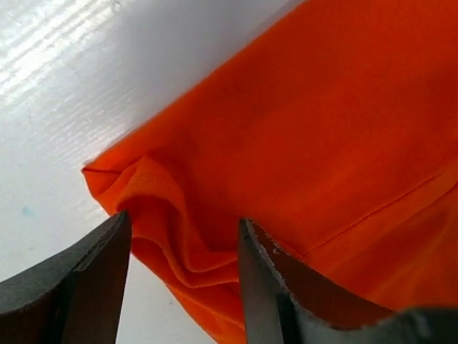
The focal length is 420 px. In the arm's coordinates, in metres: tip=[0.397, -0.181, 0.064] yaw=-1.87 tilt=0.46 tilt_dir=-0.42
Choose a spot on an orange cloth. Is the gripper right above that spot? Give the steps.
Orange cloth: pixel (373, 129)
Where the gripper would land: (182, 194)
Gap right in the picture ≈ 0.086 m
Gap up in the picture ≈ 0.020 m
Picture right, in the arm's axes = (cos(yaw), sin(yaw)) = (cos(-1.87), sin(-1.87)) = (-0.295, -0.956)
Picture up, in the arm's axes = (-sin(yaw), cos(yaw)) = (0.956, -0.295)
Move = gap right × picture right + gap up × picture up = 0.086 × (-0.295, -0.956) + 0.020 × (0.956, -0.295) = (-0.006, -0.088) m
Target = tip + move = (0.397, -0.181) + (-0.006, -0.088) = (0.391, -0.269) m
Length of the move = √((-0.006)² + (-0.088)²) = 0.088 m
Lined up (within 0.02 m)? 0.088 ≥ 0.02, so no
